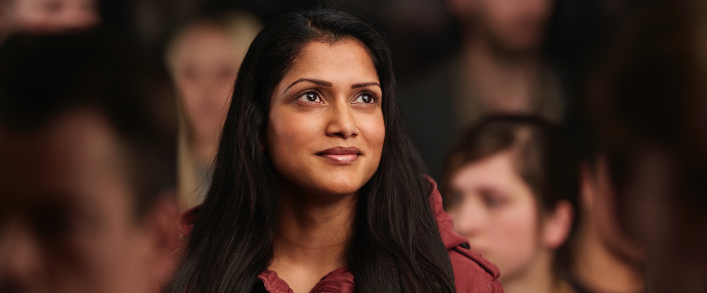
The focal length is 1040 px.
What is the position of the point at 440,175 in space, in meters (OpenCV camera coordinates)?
(0.50, 0.16, 5.95)

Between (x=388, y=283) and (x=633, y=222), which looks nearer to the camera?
(x=388, y=283)

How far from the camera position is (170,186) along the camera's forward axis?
19.6 feet

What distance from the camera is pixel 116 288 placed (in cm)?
579

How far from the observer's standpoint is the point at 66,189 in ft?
18.7

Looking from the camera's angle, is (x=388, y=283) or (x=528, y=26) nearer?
(x=388, y=283)

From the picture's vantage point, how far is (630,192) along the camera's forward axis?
5.60 metres

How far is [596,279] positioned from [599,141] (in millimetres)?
759

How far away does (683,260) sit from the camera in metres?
5.37

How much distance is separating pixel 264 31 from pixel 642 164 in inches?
127

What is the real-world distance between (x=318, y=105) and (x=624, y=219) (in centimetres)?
339

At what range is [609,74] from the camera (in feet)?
18.8

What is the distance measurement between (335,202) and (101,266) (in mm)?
3257

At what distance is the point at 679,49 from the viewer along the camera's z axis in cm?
559

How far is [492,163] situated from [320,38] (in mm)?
3186

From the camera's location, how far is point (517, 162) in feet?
19.0

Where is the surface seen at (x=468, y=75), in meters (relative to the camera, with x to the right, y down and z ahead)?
(0.67, -0.41, 6.04)

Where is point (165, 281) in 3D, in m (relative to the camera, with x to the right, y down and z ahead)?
(-0.69, 0.49, 3.80)

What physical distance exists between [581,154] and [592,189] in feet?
0.67

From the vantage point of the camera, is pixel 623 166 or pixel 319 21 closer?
pixel 319 21

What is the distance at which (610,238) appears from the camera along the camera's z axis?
5.67 meters
